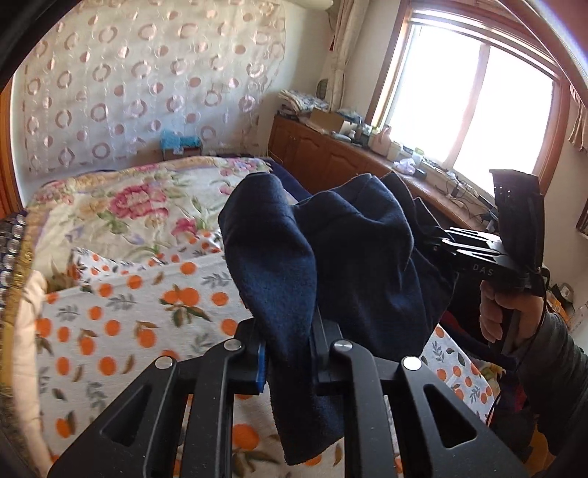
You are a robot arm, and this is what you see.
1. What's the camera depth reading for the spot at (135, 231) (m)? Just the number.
0.626
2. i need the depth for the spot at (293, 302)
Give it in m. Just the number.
0.090
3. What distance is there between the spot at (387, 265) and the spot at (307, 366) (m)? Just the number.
0.072
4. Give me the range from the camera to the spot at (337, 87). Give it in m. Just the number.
1.682
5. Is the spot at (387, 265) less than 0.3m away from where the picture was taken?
Yes.
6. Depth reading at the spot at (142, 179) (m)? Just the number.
0.874
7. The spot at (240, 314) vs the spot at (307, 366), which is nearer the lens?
spot at (307, 366)
